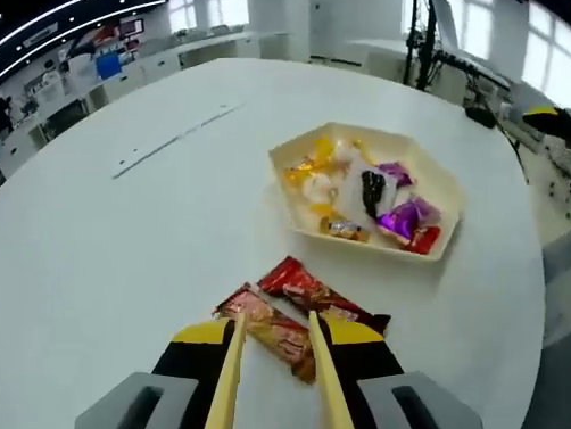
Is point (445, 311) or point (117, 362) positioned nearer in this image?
point (117, 362)

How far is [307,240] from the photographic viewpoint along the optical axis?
212mm

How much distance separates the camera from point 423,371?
125mm

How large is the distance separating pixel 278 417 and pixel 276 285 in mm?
96

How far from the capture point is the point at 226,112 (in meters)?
0.43

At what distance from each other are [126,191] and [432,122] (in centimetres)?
56.3

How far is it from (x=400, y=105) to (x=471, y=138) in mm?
178

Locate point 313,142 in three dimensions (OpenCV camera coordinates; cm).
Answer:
(3.5, -8.9, 28.8)

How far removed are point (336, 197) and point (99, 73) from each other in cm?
240.4

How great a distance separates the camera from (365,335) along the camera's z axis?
0.08 meters

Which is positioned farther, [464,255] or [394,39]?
[394,39]

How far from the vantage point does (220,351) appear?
0.245 ft

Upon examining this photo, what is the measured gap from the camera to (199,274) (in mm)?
189

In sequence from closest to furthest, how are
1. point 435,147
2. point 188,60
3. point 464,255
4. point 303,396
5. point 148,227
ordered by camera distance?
1. point 303,396
2. point 464,255
3. point 148,227
4. point 435,147
5. point 188,60

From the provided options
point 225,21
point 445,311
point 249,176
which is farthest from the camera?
point 225,21

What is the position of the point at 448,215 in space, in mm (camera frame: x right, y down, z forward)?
(164, 0, 201)

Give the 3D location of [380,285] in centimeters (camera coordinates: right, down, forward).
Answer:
(7.8, 5.7, 17.9)

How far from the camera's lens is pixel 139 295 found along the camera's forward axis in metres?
0.17

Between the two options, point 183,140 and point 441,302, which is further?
point 183,140

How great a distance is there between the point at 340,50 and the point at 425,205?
4.89m

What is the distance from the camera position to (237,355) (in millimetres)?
77

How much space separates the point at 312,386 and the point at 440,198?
0.23 metres

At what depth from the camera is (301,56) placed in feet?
12.17
